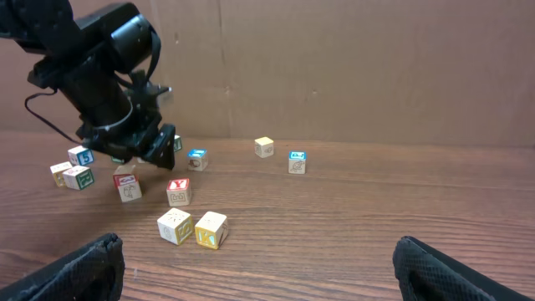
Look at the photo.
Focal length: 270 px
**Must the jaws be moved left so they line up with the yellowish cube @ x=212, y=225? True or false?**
True.

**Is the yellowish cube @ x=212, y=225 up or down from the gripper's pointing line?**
It's down in the gripper's frame.

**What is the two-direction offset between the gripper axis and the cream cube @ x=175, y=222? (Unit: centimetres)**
Shift 11.2 centimetres left and 15.1 centimetres down.

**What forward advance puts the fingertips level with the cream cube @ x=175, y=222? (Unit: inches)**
Approximately 7.7 inches.

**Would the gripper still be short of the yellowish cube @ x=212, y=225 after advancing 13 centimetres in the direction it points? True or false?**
True.

